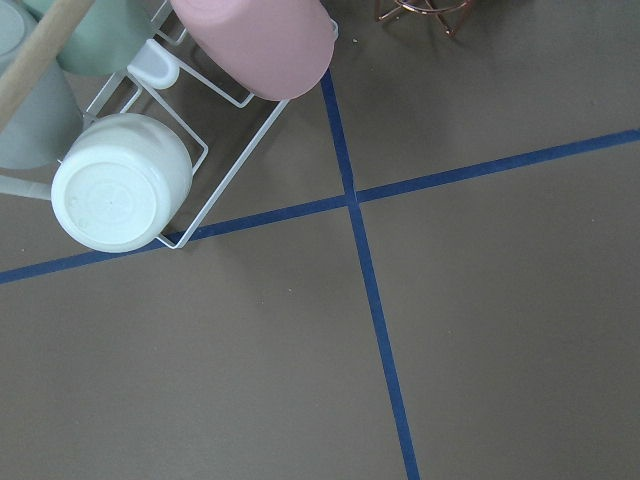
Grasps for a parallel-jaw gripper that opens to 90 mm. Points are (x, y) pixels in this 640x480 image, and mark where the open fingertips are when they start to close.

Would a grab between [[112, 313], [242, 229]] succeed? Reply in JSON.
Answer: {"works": false, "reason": "misses"}

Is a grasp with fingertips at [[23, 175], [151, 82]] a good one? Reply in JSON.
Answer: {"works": false, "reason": "slips"}

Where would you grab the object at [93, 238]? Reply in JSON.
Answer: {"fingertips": [[59, 143], [202, 206]]}

